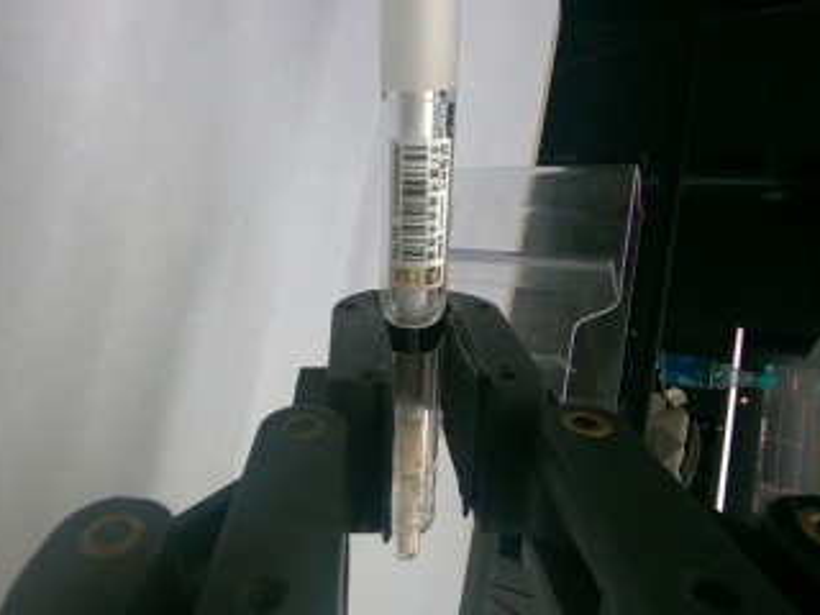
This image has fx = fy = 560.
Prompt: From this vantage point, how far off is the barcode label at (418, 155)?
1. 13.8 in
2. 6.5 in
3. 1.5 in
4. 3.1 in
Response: 4.

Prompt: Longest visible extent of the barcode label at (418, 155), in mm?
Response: 22 mm.

